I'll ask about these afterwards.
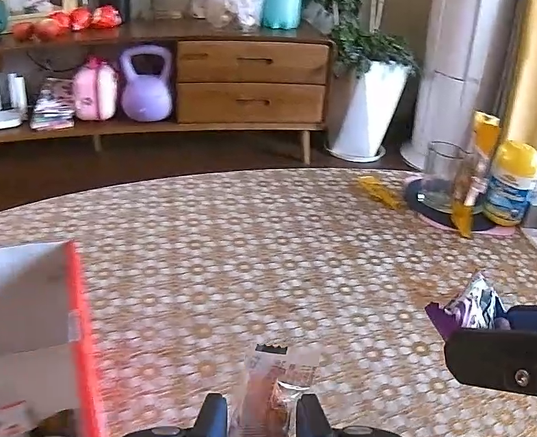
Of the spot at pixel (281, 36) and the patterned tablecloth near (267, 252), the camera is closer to the patterned tablecloth near (267, 252).
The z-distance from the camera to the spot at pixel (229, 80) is 168 cm.
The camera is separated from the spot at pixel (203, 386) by 39 cm.
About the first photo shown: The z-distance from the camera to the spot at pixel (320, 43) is 165 cm.
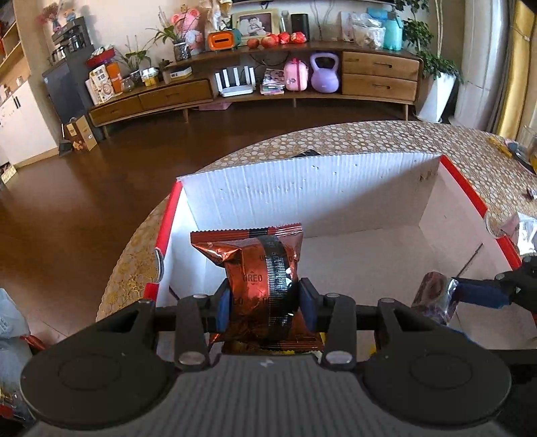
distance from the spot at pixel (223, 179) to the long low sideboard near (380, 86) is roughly 152 cm
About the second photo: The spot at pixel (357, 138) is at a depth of 43 cm.
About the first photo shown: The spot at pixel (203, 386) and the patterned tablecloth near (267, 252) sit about 20 cm from each other.
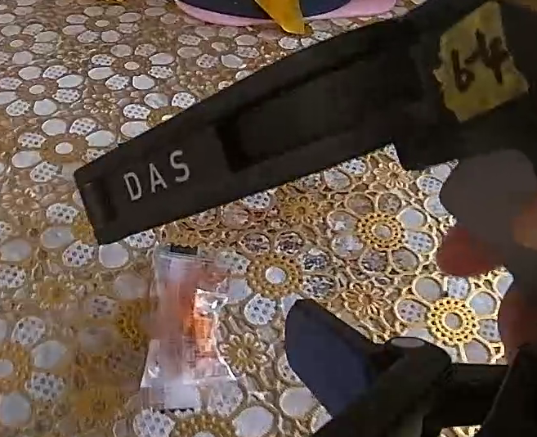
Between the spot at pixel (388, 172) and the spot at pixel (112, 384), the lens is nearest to the spot at pixel (112, 384).
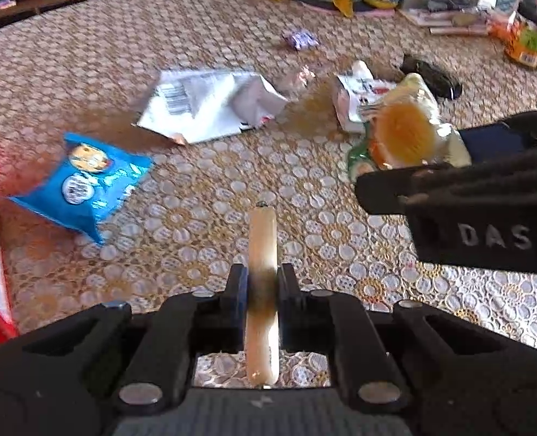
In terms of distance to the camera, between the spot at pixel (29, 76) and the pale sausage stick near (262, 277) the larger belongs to the spot at pixel (29, 76).
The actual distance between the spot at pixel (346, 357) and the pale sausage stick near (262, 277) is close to 6 cm.
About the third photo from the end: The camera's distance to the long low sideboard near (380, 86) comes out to 127 cm.
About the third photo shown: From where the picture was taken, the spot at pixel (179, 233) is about 22 cm away.
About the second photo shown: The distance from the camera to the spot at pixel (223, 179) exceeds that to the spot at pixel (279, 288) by 9 cm.
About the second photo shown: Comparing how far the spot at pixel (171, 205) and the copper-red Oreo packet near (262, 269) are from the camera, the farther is the spot at pixel (171, 205).
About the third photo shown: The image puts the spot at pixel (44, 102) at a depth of 26 cm.
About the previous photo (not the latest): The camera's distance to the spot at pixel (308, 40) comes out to 33 cm.
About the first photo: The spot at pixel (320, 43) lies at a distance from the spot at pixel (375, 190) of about 110 cm.
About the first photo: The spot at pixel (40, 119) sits 165 cm from the camera.
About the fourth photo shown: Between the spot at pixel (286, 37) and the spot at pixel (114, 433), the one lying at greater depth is the spot at pixel (286, 37).
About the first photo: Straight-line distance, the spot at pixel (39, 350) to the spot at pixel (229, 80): 140 cm.
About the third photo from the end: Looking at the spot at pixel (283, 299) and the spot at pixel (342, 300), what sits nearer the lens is the spot at pixel (342, 300).
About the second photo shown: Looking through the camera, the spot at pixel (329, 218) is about 27 cm away.
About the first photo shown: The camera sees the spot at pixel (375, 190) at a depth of 70 cm.
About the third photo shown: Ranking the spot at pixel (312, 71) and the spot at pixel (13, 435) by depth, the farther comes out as the spot at pixel (13, 435).
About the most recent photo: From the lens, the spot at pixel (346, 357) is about 7 cm away.
